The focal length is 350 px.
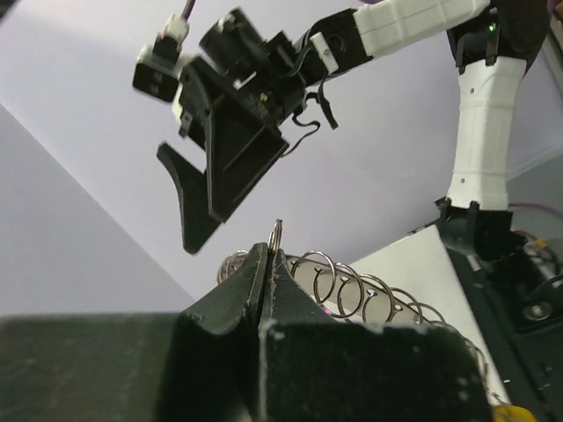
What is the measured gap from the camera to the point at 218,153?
0.837 feet

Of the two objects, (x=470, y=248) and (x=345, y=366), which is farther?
(x=470, y=248)

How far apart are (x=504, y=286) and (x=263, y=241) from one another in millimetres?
578

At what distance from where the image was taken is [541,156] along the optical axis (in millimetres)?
697

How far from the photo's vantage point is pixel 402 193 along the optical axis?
812mm

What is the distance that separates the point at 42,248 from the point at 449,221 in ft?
2.73

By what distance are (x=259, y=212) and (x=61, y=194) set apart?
20.18 inches

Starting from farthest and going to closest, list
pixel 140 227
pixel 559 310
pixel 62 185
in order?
pixel 140 227 > pixel 62 185 > pixel 559 310

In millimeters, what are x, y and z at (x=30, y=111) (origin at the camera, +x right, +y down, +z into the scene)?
(-627, -261, 860)

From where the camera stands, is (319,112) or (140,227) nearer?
(319,112)

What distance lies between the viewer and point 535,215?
596 millimetres

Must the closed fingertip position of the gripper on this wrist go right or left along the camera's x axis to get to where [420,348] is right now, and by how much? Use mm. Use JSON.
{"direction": "right", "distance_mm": 18}

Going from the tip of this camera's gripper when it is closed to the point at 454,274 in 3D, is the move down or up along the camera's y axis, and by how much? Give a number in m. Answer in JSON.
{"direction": "down", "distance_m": 0.089}

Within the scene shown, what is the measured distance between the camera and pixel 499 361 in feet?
1.45

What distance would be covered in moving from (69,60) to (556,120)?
1039 millimetres

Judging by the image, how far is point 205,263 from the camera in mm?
1018

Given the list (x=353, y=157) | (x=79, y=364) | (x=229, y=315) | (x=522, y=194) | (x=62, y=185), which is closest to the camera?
(x=79, y=364)

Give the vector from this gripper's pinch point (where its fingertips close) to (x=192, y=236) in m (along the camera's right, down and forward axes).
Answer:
(-0.075, 0.002, 0.169)

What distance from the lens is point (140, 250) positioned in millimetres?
1011

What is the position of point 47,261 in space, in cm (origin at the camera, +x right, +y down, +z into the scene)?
(-52.4, 10.5, 77.1)

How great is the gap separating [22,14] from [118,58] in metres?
0.22

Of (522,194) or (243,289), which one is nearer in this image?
(243,289)

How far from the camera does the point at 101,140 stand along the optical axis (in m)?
0.87

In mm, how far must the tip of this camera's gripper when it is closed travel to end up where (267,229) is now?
773

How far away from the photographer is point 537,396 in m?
0.39

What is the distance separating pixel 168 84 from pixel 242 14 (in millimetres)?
98

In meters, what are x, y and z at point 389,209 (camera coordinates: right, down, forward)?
(0.265, -0.013, 0.836)
